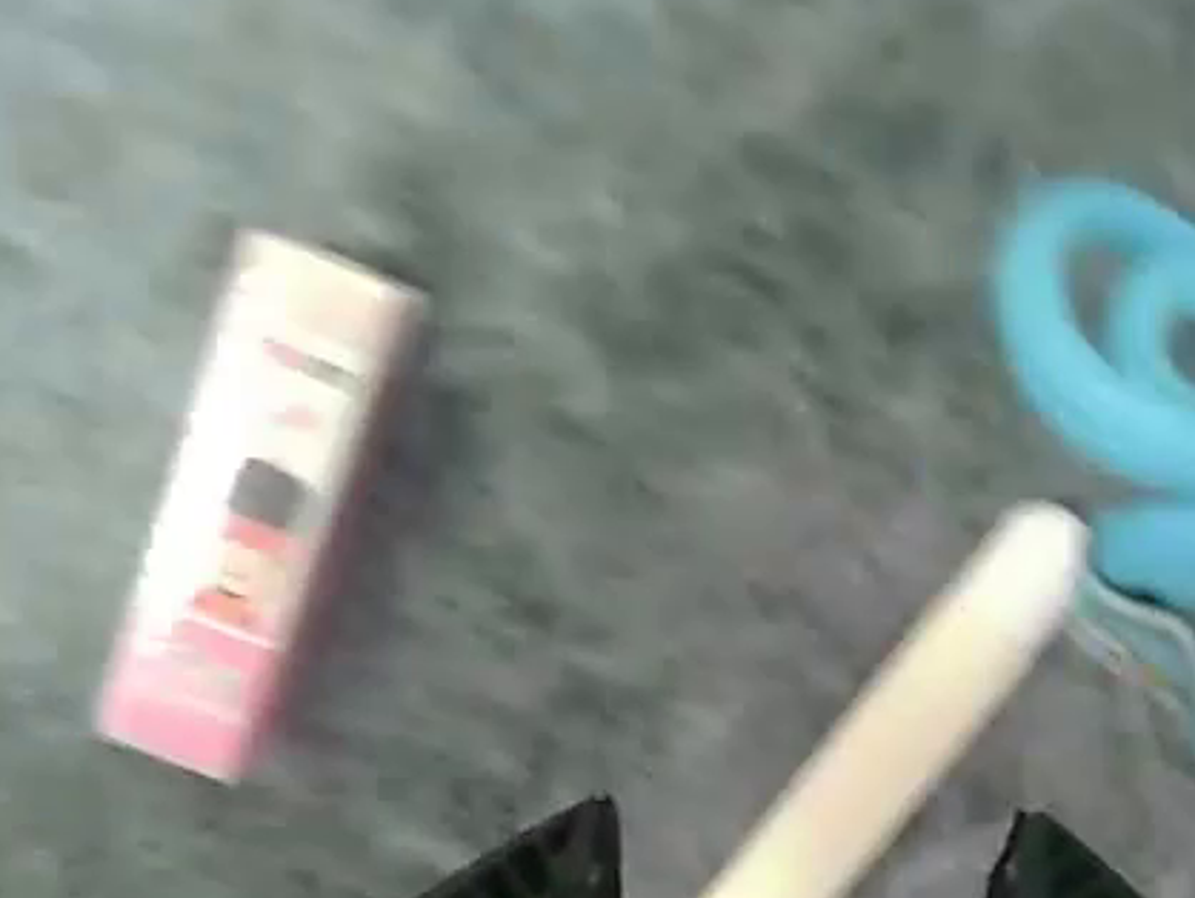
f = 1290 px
- Distance of the small pink eraser from the lens in m?
- 0.134 m
- I'm curious how wide the small pink eraser is. Report lengths in m.
- 0.017 m
- what length is the small pink eraser
Report lengths in m.
- 0.058 m
